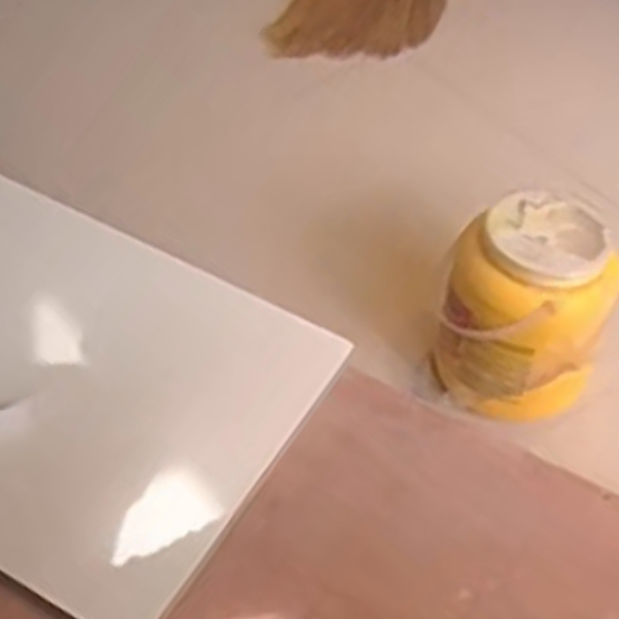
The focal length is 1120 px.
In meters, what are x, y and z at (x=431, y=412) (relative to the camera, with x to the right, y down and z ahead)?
(0.111, 0.094, 1.036)

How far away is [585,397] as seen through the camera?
1257 mm

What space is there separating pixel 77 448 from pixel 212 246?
67.5 cm

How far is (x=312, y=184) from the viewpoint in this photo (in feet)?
5.25

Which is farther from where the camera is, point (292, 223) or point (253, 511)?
point (292, 223)

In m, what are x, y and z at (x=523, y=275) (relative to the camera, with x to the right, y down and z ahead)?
(0.197, -0.032, 1.050)

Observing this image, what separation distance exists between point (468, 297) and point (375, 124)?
0.57 metres

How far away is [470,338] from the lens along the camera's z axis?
1.11m

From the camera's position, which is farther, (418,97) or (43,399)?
(418,97)

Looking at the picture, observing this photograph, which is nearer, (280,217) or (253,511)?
(253,511)

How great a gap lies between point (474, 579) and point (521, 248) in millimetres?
308

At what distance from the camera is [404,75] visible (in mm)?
1608

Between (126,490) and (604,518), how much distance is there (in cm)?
40.5

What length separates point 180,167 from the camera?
1.62 metres

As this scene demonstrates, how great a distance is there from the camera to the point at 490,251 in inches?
41.56

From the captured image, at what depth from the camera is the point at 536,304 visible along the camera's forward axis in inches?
41.64

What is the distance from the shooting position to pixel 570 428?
48.84 inches

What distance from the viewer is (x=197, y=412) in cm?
98.9

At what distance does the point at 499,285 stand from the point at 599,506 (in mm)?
216

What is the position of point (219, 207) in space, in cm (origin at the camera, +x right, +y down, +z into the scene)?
(-12.9, -14.6, 159.7)

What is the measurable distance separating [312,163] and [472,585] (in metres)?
0.80
